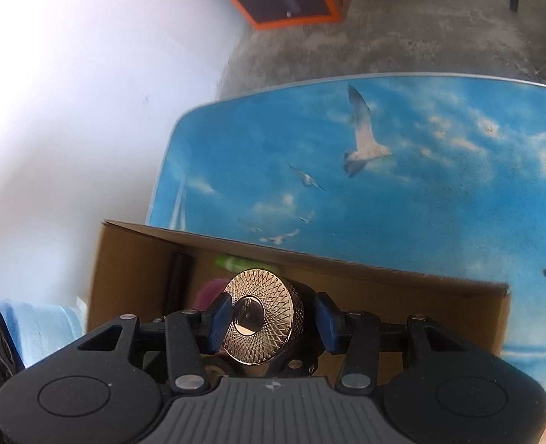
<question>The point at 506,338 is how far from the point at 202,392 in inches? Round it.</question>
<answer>Estimated: 9 inches.</answer>
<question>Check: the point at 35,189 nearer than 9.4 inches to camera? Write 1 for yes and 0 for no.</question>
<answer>0</answer>
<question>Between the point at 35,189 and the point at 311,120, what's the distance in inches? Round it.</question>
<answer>Best guess: 29 inches.</answer>
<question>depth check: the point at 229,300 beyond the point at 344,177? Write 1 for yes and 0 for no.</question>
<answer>0</answer>
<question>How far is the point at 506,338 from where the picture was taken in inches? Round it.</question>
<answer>6 inches or so.</answer>
